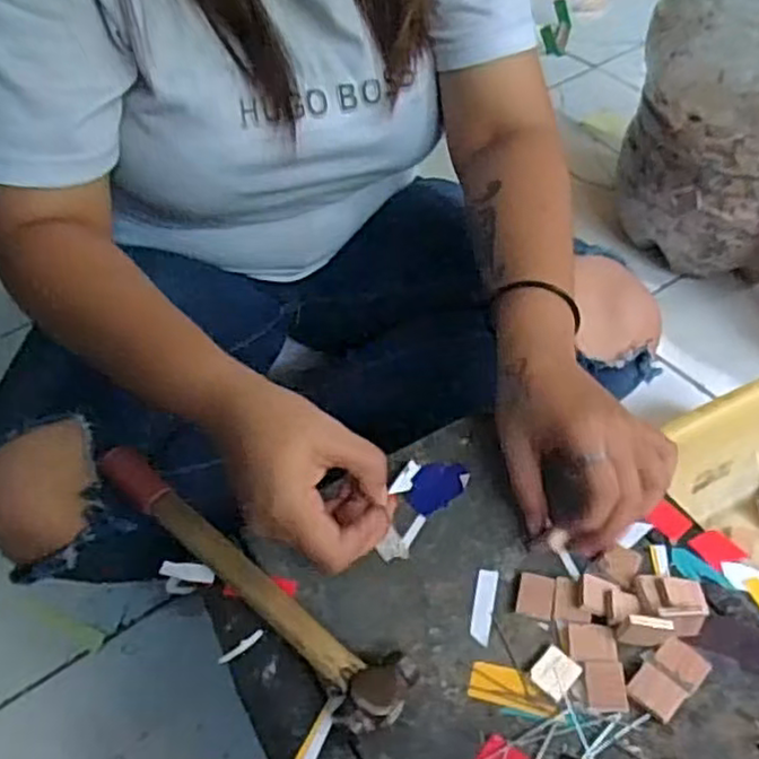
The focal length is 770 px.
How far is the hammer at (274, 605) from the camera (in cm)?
43.8
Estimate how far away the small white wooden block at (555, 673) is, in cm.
40.2
